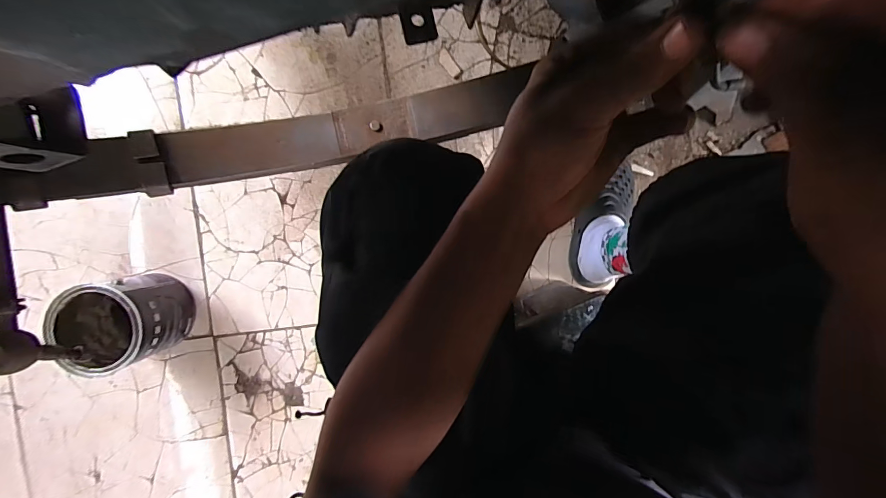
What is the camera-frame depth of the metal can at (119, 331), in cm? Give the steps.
Edges: (43, 339), (196, 310)
True size across the line of sight ≈ 27.4 cm
Size in pixels = √((196 − 43)² + (339 − 310)²) = 156 px
Focal length ≈ 400 px
Depth = focal length × true size ÷ size in pixels = 400 × 27.4 ÷ 156 = 70.3 cm
